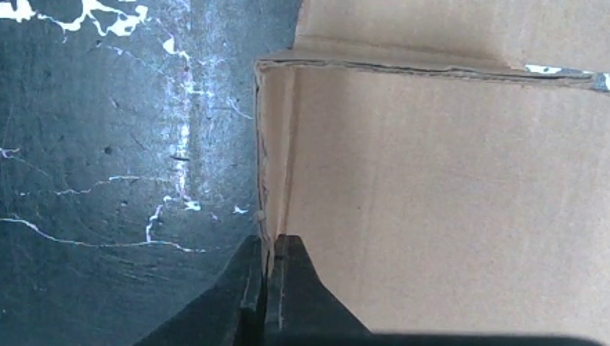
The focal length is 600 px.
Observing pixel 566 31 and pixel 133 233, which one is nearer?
pixel 566 31

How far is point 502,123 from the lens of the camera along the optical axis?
15.9 cm

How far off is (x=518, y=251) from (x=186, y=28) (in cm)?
10.9

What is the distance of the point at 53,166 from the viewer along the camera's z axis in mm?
170

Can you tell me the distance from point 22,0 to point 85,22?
0.69 inches

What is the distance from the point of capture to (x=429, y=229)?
0.17 m

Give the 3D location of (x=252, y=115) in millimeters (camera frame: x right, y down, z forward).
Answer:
(-14, -16, 164)

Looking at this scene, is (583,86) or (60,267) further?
(60,267)

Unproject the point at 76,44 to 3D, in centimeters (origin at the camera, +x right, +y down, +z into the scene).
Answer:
(-6.2, -3.5, 16.2)

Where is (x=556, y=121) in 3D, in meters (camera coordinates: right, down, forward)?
(0.066, -0.014, 0.158)

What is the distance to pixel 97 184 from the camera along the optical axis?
0.560ft

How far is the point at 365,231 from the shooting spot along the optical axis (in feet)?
0.55

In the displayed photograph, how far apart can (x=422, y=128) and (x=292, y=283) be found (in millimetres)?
70

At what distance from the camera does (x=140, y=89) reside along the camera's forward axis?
16.4 centimetres

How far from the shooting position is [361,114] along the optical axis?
159 mm

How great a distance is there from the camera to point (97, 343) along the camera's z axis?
0.600 ft

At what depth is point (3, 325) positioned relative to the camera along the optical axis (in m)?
0.18

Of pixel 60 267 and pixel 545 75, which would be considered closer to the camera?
pixel 545 75

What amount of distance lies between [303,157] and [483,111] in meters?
0.05

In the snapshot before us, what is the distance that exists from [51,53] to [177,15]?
0.04 m

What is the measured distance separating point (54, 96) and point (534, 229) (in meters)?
0.14
